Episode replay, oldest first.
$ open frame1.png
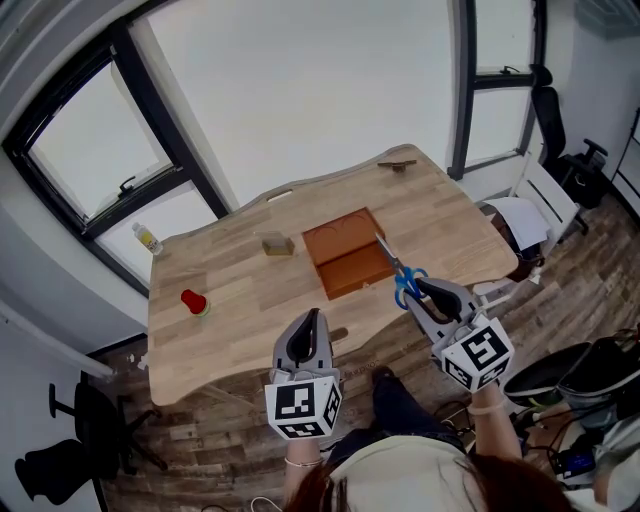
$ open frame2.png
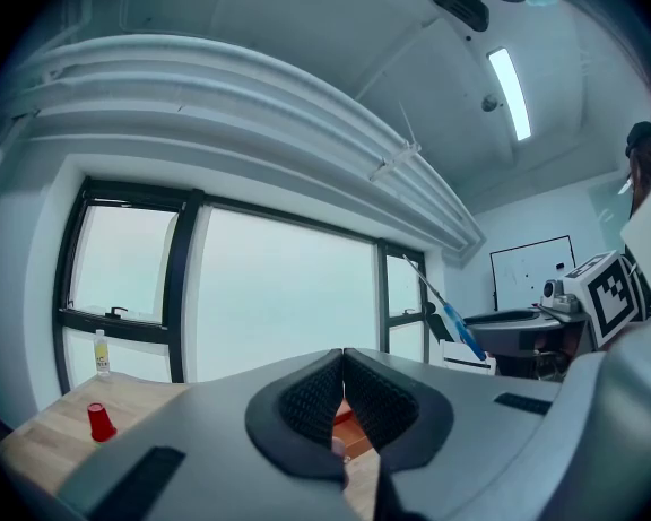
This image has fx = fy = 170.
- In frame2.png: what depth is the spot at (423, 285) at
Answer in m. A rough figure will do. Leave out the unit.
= 2.1
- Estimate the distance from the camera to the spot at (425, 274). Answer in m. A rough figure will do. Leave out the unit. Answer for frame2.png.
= 2.1
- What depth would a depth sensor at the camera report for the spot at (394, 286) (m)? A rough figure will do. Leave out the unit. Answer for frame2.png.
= 1.8
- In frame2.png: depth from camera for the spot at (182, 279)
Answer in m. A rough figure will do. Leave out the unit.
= 0.8
